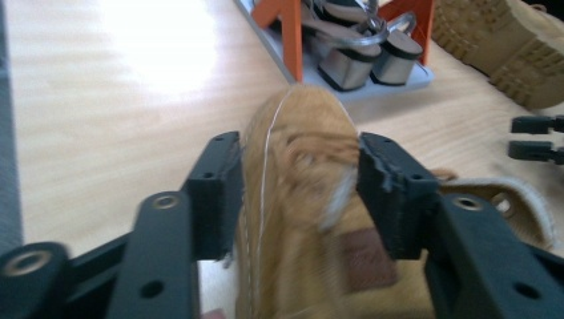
What's the distance from my viewpoint to the spot at pixel (463, 103)? [centimetres]

43.8 cm

Estimate the camera's range to the spot at pixel (301, 95). [centimetres]

24.4 cm

how far apart the spot at pixel (331, 29) and the spot at pixel (357, 100)
[centimetres]

9.1 cm

Estimate the distance between the camera and the spot at pixel (76, 153). [centimetres]

23.3 cm

Estimate depth: the spot at pixel (357, 100). [centimetres]

37.0 cm

